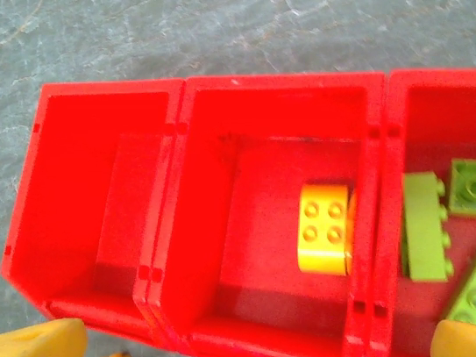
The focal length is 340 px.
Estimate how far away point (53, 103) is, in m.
0.251
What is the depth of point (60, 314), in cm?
26.2
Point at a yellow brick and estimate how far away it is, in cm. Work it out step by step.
Location: (325, 226)
Opposite edges: (322, 272), (328, 183)
Size in pixels = sqrt((328 - 322)^2 + (272 - 183)^2) = 89 px
True size ≈ 6.2 cm
Distance from the camera = focal length * true size / size in pixels = 340 * 6.2 / 89 = 23.7 cm
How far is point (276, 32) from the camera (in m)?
0.291
